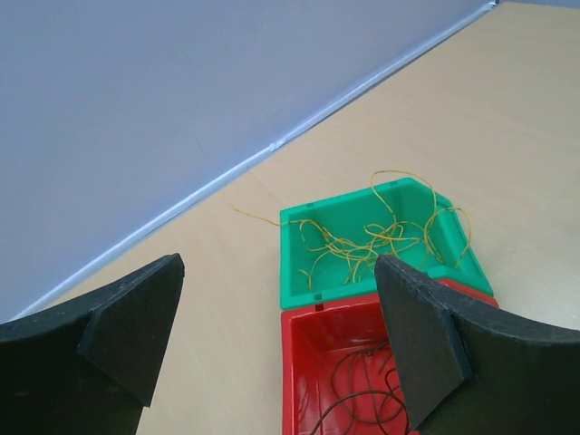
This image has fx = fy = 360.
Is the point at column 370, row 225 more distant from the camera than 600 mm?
No
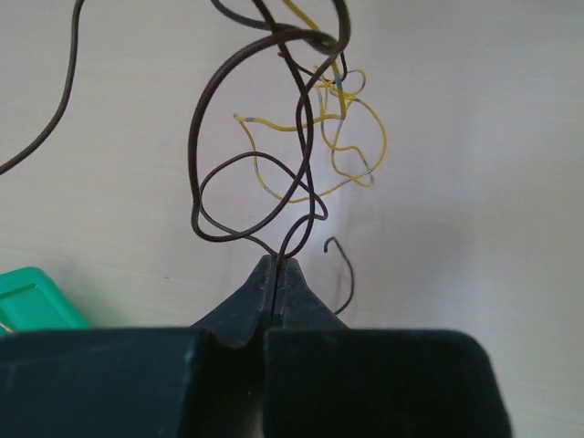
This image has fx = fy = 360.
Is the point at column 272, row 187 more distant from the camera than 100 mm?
Yes
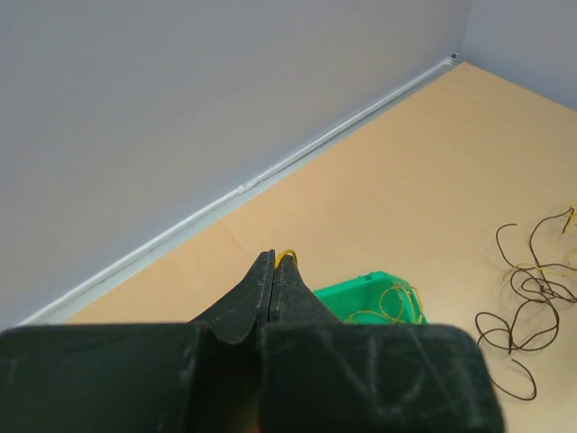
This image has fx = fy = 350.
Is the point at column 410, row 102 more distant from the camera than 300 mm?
Yes
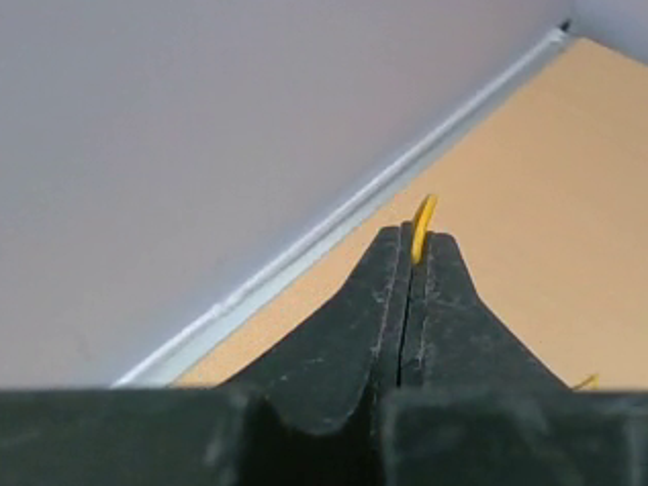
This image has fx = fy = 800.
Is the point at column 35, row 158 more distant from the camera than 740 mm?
No
